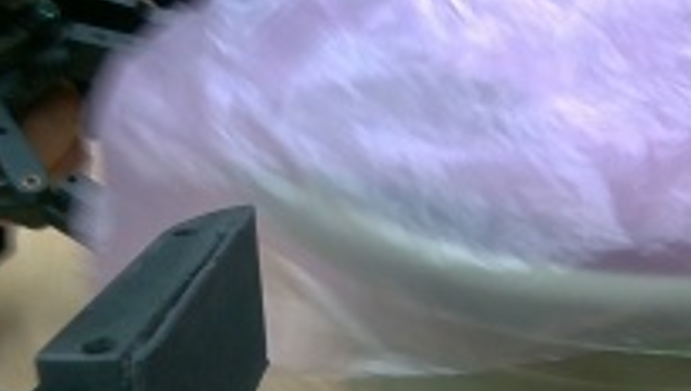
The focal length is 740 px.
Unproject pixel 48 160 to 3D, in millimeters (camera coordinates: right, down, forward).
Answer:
(-110, -14, 297)

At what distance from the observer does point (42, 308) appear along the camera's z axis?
0.451 metres

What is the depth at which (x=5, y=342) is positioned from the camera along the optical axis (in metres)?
0.429

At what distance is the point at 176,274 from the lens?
85 mm

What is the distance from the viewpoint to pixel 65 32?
0.951 ft

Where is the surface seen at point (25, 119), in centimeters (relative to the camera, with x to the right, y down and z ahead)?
(-11.6, -2.8, 29.0)

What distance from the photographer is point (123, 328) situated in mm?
74

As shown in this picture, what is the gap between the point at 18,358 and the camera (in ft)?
1.366

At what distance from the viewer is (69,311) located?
0.443 m

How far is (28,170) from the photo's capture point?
0.257 meters

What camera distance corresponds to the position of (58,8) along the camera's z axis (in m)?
0.310

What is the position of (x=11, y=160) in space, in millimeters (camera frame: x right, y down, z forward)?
(-107, -12, 257)
